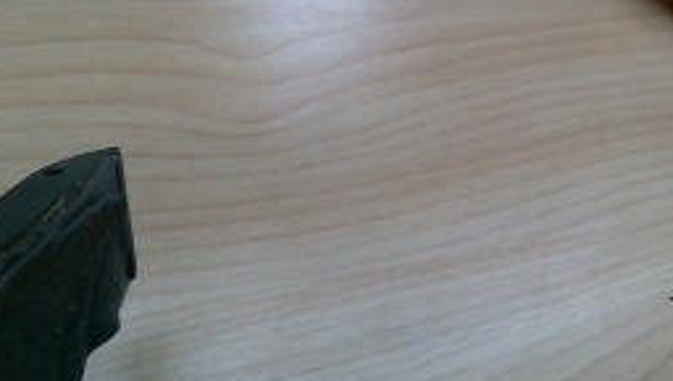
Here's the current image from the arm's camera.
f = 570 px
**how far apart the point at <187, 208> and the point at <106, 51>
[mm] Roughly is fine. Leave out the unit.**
58

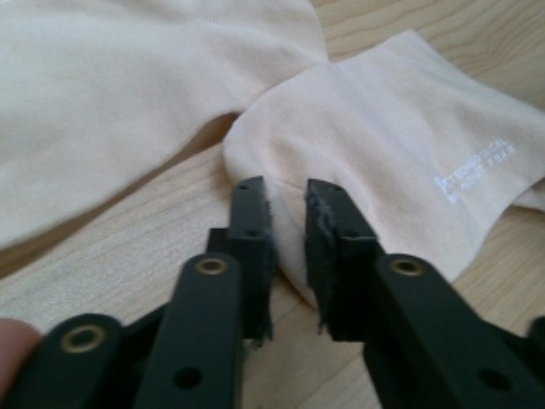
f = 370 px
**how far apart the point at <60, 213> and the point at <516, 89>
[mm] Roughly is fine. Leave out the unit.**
211

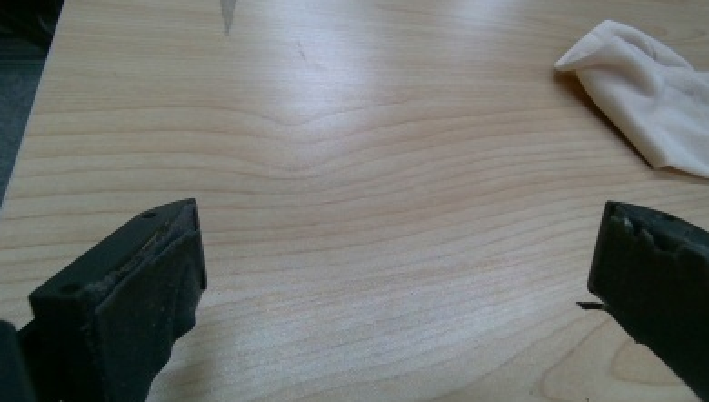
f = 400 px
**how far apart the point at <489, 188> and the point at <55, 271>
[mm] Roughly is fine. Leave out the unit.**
151

